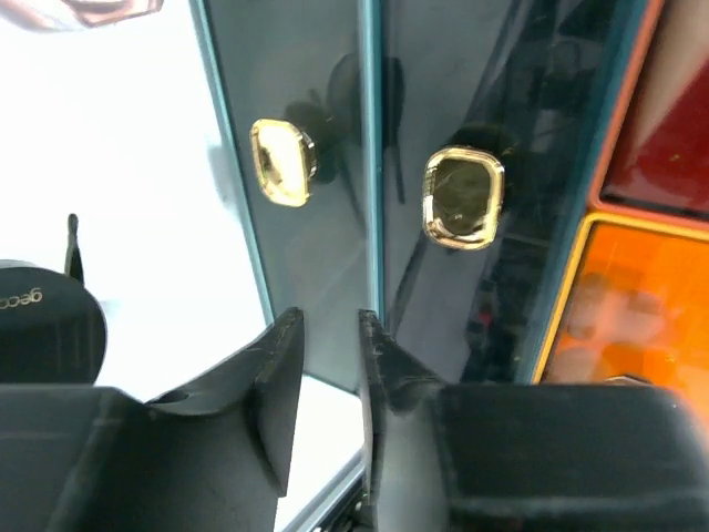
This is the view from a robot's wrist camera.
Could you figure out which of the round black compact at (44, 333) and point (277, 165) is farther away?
Point (277, 165) sits farther back.

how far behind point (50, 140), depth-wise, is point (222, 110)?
Just about 5.8 centimetres.

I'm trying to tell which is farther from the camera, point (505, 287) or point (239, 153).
The farther one is point (239, 153).

